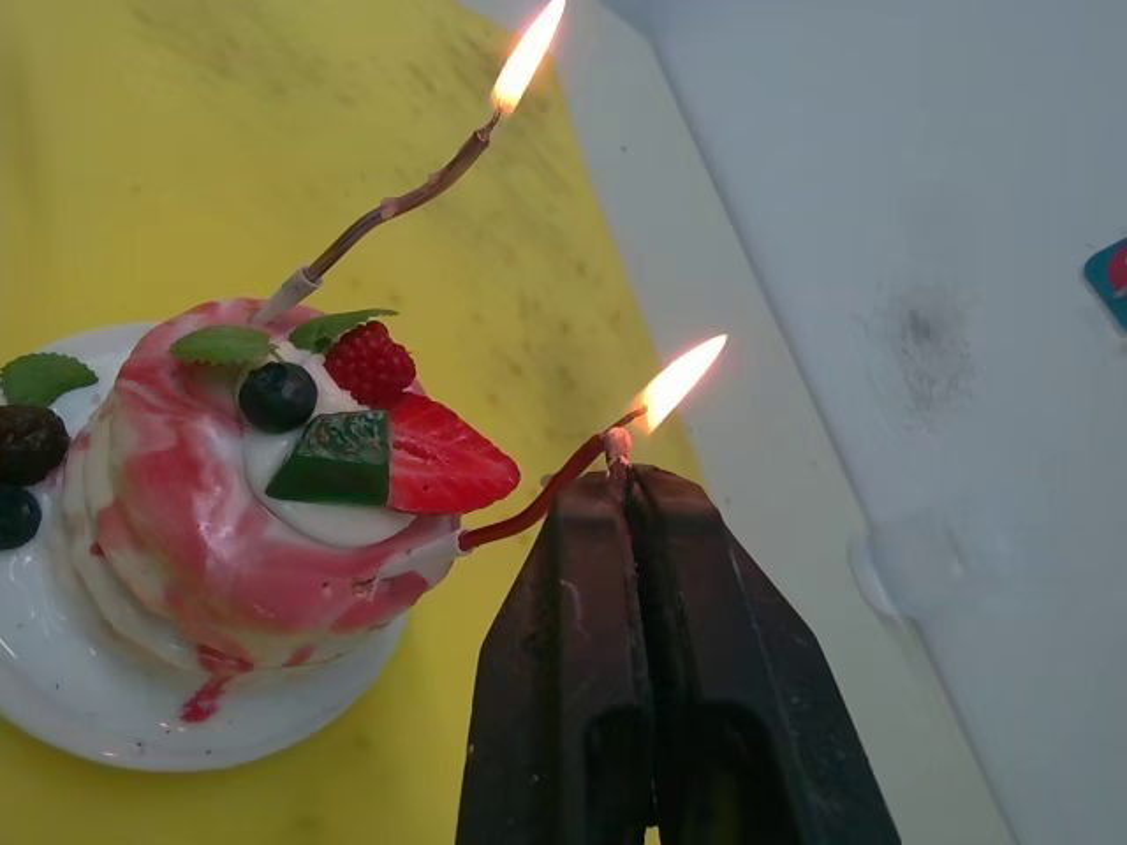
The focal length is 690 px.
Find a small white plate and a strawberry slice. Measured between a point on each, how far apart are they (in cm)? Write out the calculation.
Small white plate: pixel (76, 690), depth ≈ 14.7 cm
Strawberry slice: pixel (448, 470), depth ≈ 13.7 cm
Offset in the image plane ≈ 9.6 cm
Depth offset = 14.7 − 13.7 = 1.0 cm
Straight-line distance = √(offset in the image plane² + depth offset²) = √(9.6² + 1.0²) = 9.7 cm
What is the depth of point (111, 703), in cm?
14.8
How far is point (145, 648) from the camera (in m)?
0.15
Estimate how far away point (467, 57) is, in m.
0.44
